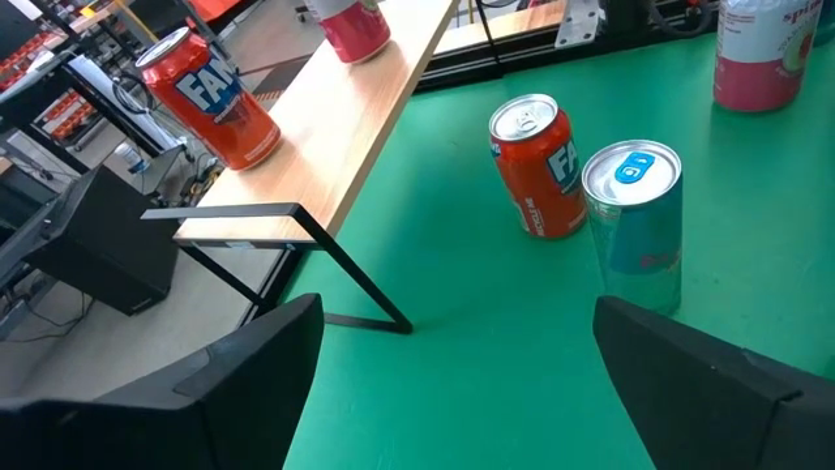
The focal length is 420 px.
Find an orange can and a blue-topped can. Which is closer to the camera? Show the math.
Orange can: at (540, 166), depth ≈ 33.0 cm
Blue-topped can: at (637, 218), depth ≈ 23.6 cm
Compare the depths: 23.6 < 33.0
Answer: blue-topped can
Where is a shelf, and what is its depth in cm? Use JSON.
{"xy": [332, 137], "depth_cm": 38.9}
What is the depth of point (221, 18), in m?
4.960
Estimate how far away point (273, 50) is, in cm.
416.7
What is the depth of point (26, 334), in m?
2.632
